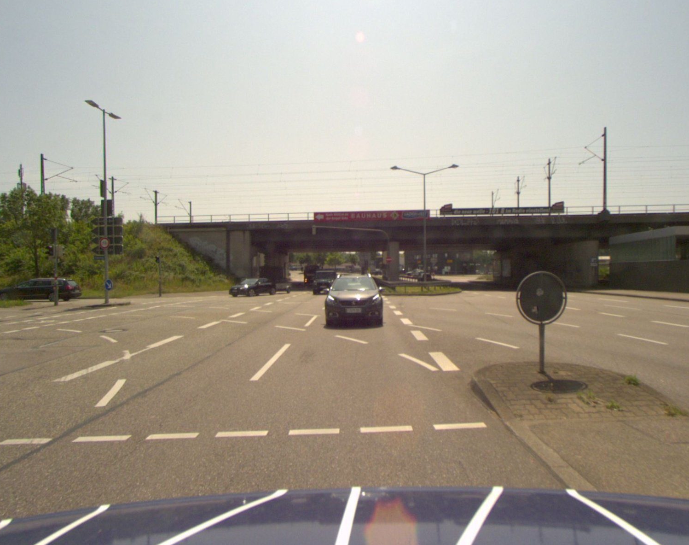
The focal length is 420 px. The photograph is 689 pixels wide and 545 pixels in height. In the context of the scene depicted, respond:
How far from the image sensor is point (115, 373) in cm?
774

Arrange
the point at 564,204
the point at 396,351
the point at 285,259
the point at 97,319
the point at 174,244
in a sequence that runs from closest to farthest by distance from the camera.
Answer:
the point at 396,351 < the point at 97,319 < the point at 564,204 < the point at 174,244 < the point at 285,259

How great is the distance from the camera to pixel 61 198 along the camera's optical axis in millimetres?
33471

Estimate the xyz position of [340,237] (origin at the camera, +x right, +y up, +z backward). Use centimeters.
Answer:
(-38, 380, -4611)

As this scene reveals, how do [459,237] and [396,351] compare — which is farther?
[459,237]

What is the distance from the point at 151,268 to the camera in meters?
39.0

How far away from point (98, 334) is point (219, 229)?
34.2 metres

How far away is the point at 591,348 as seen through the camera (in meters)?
8.79

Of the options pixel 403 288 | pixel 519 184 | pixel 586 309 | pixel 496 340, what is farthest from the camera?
pixel 519 184

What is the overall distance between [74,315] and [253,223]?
2760 centimetres

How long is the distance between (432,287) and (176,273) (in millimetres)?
23288

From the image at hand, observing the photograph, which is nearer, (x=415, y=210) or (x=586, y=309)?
(x=586, y=309)

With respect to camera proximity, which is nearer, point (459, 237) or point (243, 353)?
point (243, 353)

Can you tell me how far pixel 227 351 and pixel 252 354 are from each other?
2.23 ft

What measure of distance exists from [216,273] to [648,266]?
3896 cm

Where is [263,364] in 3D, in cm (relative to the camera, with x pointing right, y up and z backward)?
(-153, -174, -797)

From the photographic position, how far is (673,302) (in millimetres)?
24493

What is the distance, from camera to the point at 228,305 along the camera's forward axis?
22001 millimetres

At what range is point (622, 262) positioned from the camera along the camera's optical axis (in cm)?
3691

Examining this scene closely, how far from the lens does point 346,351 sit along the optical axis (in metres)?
9.09

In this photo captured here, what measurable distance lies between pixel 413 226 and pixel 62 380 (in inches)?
1576

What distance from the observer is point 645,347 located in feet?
29.9

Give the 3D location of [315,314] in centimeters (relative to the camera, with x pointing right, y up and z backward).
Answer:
(-116, -171, -1707)
